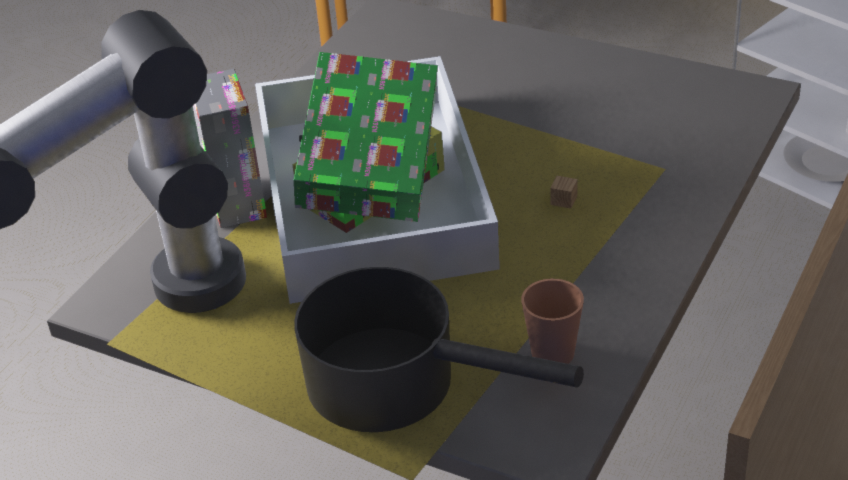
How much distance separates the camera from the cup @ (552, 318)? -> The cup @ (552, 318) sits about 1.58 m away.
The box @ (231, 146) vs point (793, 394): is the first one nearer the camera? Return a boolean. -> false
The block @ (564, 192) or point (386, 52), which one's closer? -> Looks like the block @ (564, 192).
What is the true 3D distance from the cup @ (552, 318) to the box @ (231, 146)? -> The distance is about 0.48 m.
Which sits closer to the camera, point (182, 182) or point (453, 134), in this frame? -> It's point (182, 182).
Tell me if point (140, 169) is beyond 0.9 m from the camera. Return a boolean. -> true
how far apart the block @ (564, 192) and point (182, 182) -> Around 0.50 m.
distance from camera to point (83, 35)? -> The camera is 3.85 m from point (83, 35).
